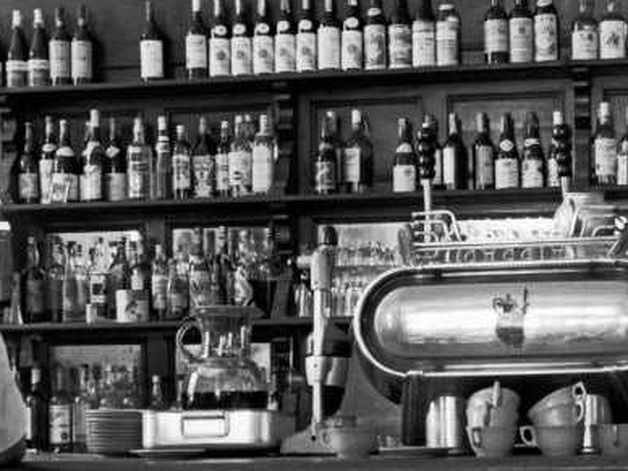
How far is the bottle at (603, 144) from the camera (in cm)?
495.3
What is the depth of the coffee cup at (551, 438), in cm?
266.0
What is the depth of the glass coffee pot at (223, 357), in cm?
302.3
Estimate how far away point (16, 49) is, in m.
5.426
